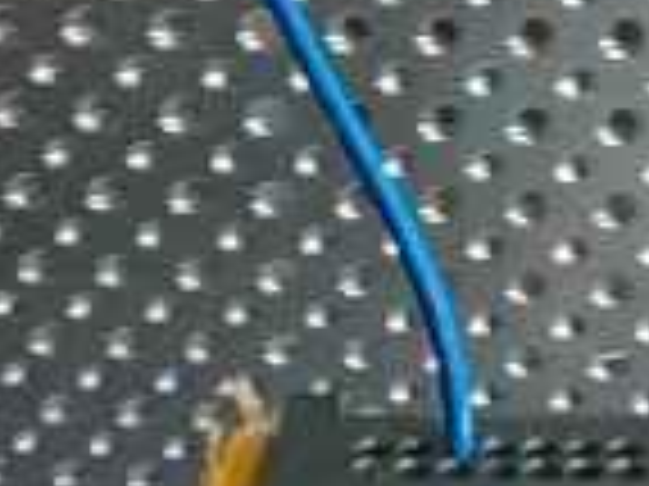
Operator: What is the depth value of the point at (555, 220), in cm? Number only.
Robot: 31.0
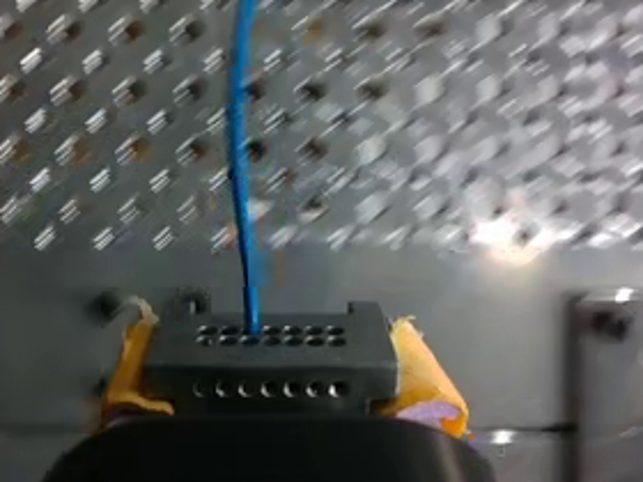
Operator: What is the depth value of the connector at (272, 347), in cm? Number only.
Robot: 11.3
